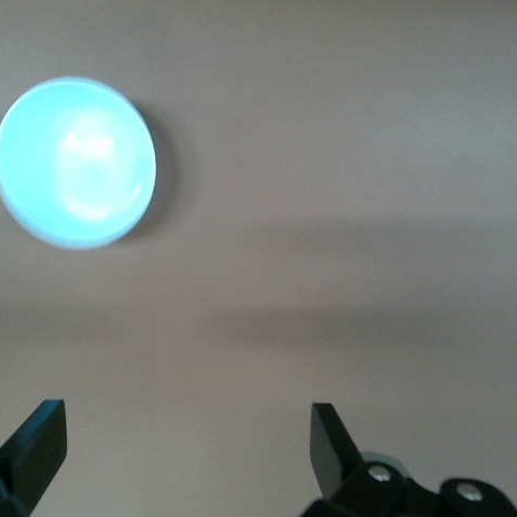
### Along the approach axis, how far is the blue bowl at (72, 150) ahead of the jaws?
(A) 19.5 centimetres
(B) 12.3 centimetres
(A) 19.5 centimetres

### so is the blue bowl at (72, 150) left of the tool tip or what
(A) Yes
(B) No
(A) Yes

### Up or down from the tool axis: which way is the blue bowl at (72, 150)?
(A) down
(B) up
(B) up

